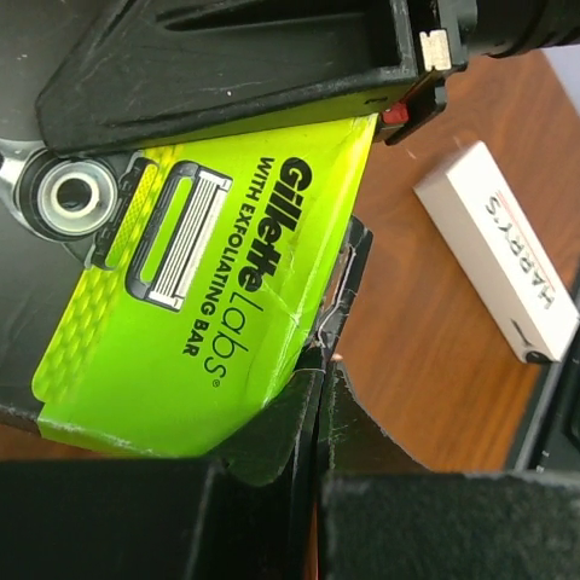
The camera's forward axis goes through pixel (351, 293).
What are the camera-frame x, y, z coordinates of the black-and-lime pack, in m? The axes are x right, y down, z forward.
(-0.047, -0.002, 0.106)

